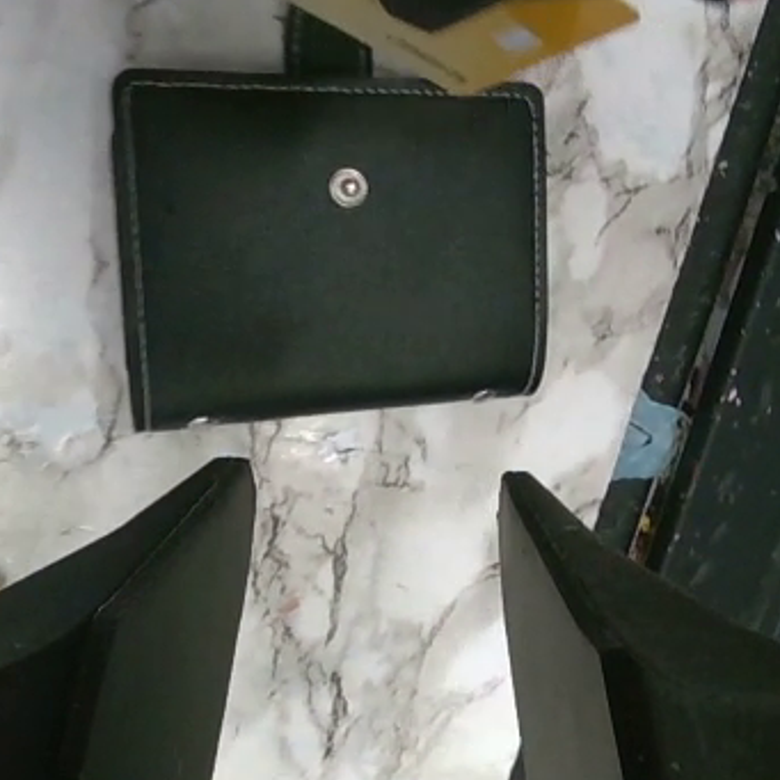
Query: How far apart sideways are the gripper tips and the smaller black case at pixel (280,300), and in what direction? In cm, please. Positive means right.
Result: -2.3
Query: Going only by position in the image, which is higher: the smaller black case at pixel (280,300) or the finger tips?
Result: the smaller black case at pixel (280,300)
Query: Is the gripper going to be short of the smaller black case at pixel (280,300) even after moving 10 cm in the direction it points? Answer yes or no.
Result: no
